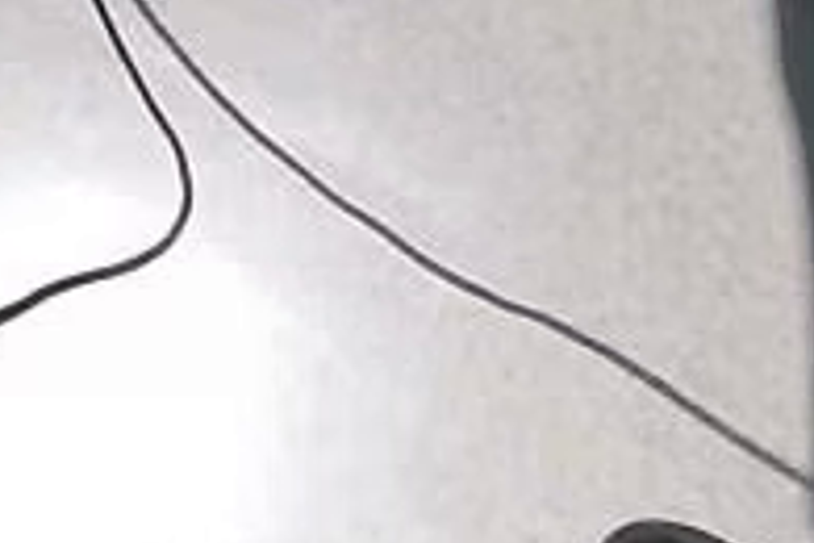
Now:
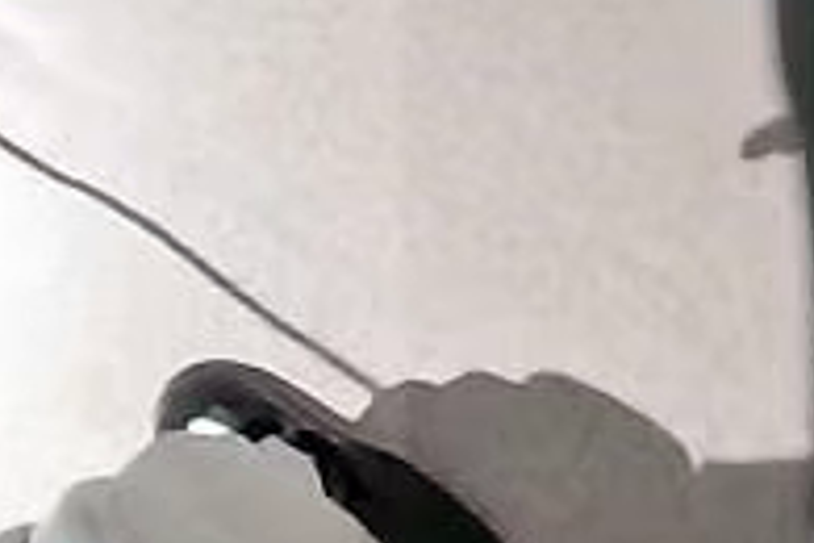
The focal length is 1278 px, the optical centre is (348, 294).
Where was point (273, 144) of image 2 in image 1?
[704, 280]
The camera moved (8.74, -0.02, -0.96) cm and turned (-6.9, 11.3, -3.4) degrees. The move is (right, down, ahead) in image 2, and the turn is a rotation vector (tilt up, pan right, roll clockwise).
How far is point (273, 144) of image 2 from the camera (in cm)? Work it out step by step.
In image 1: (704, 280)
Lens distortion: small
Without the rotation = (704, 280) rotated by (6.9, -11.3, 3.4) degrees = (450, 141)
Shift in x = 450 - 273 = 177 px
Pixels from centre = 450 - 348 = 102 px
Depth = (focal length × move right - pixels from centre × move ahead) / shift = (1278 × 8.74 - 102 × (-0.96)) / 177 = (11169.72 - (-97.92)) / 177 = 11267.64 / 177 = 63.7 cm
